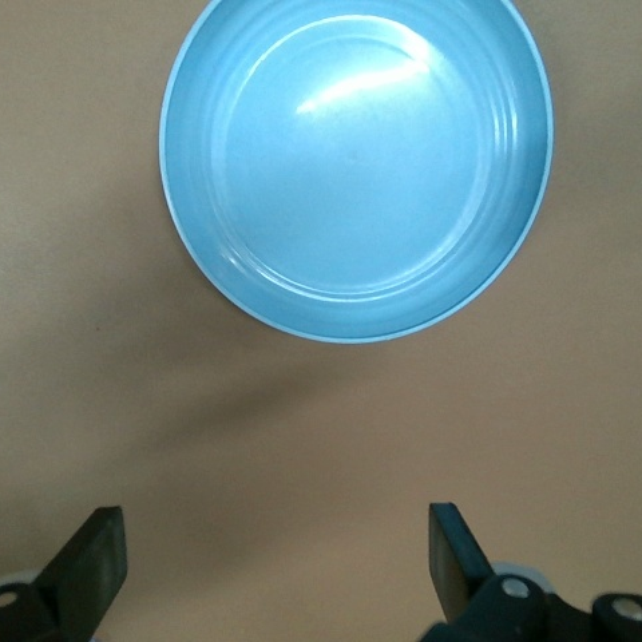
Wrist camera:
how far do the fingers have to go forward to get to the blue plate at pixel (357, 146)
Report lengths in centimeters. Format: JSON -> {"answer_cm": 13.1}
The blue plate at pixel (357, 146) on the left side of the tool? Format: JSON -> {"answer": false}
